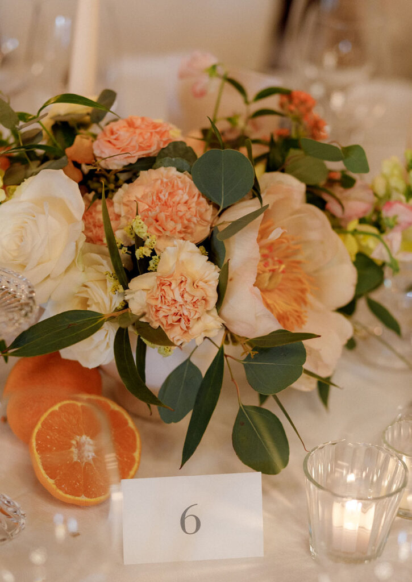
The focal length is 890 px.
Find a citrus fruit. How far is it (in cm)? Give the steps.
Location: (83, 449)
Opposite edges: (42, 483), (125, 411)
Span in pixels = √((125 − 42)² + (483 − 411)²) = 110 px
Real span ≈ 7.1 cm
Depth = focal length × real span ÷ span in pixels = 890 × 7.1 ÷ 110 = 57.4 cm
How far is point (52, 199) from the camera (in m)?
0.563
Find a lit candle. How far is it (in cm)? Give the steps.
Location: (352, 526)
Opposite edges: (350, 553), (354, 499)
Span in pixels = √((354 − 350)² + (553 − 499)²) = 54 px
Real span ≈ 3.3 cm
Depth = focal length × real span ÷ span in pixels = 890 × 3.3 ÷ 54 = 54.4 cm
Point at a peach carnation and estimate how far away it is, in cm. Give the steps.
Location: (178, 295)
Opposite edges: (171, 246), (186, 343)
Span in pixels = √((186 − 171)² + (343 − 246)²) = 98 px
Real span ≈ 6.0 cm
Depth = focal length × real span ÷ span in pixels = 890 × 6.0 ÷ 98 = 54.5 cm
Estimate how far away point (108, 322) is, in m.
0.568
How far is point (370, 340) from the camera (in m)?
0.790
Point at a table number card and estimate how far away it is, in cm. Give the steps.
Location: (192, 518)
Opposite edges: (123, 524), (261, 512)
Span in pixels = √((261 − 123)² + (524 − 512)²) = 139 px
Real span ≈ 8.7 cm
Depth = focal length × real span ÷ span in pixels = 890 × 8.7 ÷ 139 = 55.7 cm
